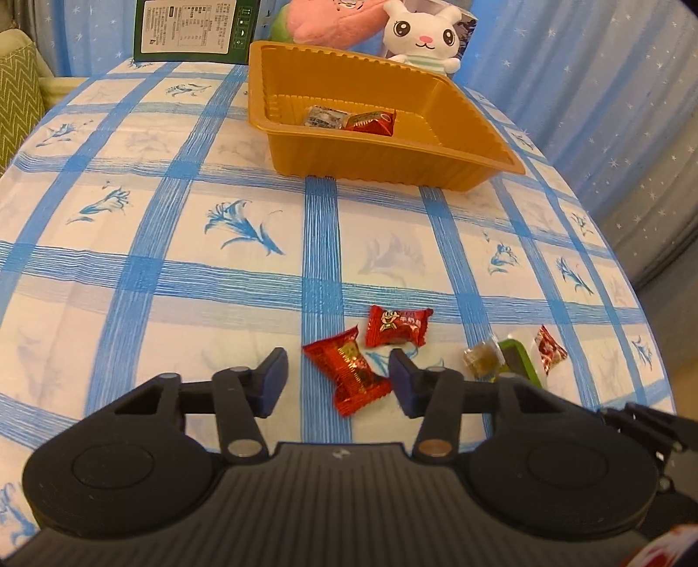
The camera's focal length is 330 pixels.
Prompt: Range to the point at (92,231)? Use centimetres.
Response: approx. 18.5 centimetres

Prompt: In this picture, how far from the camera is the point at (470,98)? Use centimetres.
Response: approx. 60.9 centimetres

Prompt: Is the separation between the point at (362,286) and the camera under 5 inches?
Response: nope

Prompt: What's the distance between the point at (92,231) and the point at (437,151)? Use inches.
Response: approx. 10.9 inches

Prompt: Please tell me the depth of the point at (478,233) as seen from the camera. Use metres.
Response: approx. 0.297 metres

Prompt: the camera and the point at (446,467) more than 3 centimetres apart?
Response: yep

